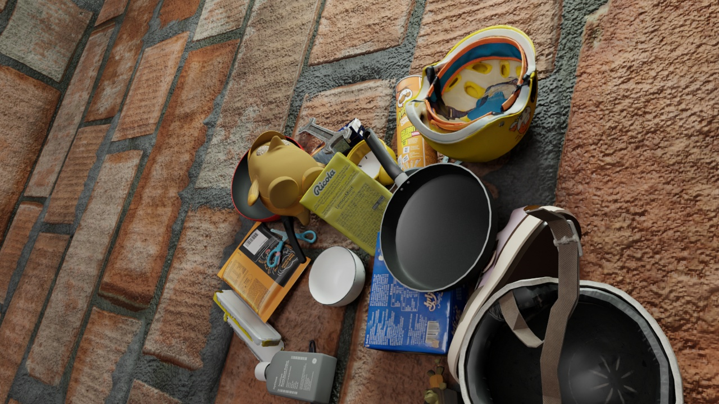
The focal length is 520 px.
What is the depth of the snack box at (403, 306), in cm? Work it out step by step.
Opposite edges: (377, 235), (364, 346)
True span across the view ≈ 18.7 cm
Span in the image = √((377 - 364)² + (346 - 235)²) = 112 px
Depth = focal length × true span / span in the image = 520 × 18.7 / 112 = 86.8 cm
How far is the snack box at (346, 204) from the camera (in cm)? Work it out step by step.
Opposite edges: (302, 197), (375, 252)
True span across the view ≈ 17.2 cm
Span in the image = √((375 - 302)² + (252 - 197)²) = 91 px
Depth = focal length × true span / span in the image = 520 × 17.2 / 91 = 98.3 cm
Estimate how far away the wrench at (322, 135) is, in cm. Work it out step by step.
Opposite edges: (299, 131), (350, 147)
True span across the view ≈ 11.6 cm
Span in the image = √((350 - 299)² + (147 - 131)²) = 53 px
Depth = focal length × true span / span in the image = 520 × 11.6 / 53 = 113.8 cm
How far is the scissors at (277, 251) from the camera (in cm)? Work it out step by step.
Opposite edges: (266, 265), (316, 233)
True span across the view ≈ 12.7 cm
Span in the image = √((316 - 266)² + (265 - 233)²) = 59 px
Depth = focal length × true span / span in the image = 520 × 12.7 / 59 = 111.9 cm
